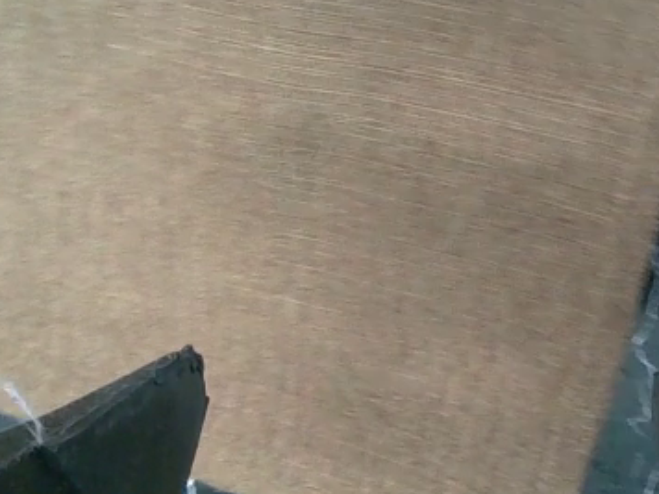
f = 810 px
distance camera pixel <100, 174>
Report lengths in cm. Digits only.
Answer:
23.6
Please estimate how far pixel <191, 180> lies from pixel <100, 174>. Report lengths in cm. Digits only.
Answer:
2.9
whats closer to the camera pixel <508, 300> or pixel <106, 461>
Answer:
pixel <106, 461>
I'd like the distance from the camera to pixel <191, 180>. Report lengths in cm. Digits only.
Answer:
22.4
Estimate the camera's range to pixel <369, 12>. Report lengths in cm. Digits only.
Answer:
18.8
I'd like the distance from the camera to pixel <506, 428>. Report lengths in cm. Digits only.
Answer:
20.7
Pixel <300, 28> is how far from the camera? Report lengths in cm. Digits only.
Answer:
19.7
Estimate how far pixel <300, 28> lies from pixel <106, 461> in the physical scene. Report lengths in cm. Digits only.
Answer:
11.8
